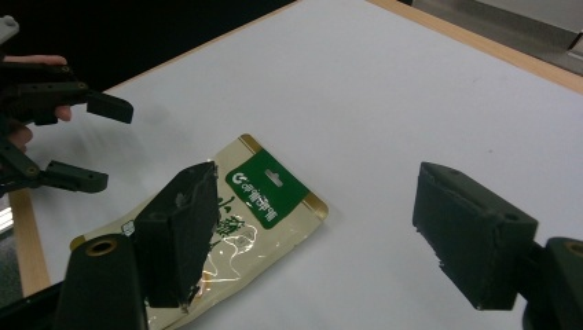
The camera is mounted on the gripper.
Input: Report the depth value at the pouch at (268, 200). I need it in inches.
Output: 10.2
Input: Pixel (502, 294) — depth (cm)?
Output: 6.8
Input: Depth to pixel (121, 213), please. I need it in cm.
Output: 27.2
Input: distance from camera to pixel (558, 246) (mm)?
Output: 60
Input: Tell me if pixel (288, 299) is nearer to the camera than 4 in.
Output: No.
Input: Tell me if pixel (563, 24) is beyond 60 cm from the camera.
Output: Yes.
